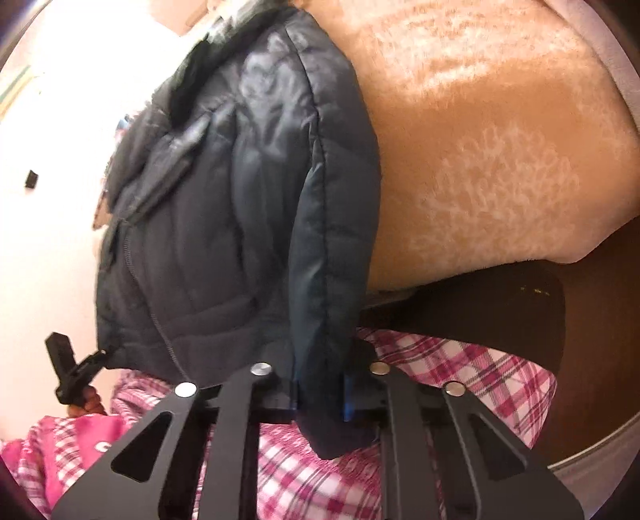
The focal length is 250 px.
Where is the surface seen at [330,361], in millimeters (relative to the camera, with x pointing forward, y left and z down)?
(84, -5, 35)

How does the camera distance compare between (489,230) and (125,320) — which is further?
(125,320)

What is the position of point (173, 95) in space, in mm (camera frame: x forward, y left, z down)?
(179, 148, -174)

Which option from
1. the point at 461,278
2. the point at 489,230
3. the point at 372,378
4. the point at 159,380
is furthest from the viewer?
the point at 159,380

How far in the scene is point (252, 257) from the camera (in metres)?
0.127

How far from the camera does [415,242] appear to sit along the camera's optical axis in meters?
0.117

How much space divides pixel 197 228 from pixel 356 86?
128 mm

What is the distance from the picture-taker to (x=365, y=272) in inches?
3.56

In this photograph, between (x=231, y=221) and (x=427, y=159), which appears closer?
(x=427, y=159)

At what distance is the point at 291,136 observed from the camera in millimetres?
98

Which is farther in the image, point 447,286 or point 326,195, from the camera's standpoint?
point 447,286

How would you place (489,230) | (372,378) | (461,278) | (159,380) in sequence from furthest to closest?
(159,380) > (461,278) > (489,230) > (372,378)

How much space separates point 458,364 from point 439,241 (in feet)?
0.202

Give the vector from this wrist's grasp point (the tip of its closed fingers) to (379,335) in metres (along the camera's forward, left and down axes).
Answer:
(0.001, -0.033, 0.003)

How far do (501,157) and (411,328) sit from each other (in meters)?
0.099

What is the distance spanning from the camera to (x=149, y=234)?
0.199 m

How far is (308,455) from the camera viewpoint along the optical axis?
0.111 meters

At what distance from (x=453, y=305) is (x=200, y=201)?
0.166 metres

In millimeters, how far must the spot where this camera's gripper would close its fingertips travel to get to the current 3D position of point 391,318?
42

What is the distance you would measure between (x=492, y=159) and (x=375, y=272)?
85 mm

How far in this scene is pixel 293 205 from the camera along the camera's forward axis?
106 millimetres

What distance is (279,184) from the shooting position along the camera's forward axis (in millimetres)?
107

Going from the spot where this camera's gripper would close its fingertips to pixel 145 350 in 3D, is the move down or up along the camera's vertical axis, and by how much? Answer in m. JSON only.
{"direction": "down", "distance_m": 0.070}

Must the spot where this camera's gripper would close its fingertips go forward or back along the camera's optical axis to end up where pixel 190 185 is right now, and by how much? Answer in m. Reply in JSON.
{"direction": "forward", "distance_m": 0.025}

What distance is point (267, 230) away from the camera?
11.5cm

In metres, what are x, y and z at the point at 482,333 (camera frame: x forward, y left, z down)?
(0.101, -0.082, 0.035)
